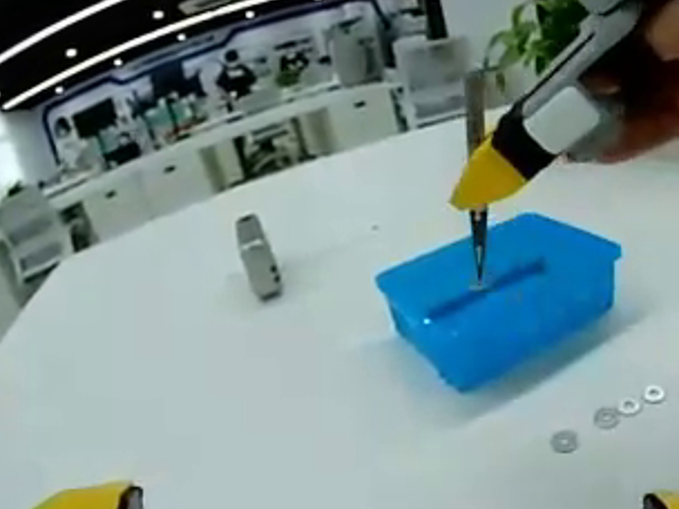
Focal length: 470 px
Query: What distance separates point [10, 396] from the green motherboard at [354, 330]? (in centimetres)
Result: I can't see the green motherboard here.
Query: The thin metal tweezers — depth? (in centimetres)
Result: about 25.0 cm
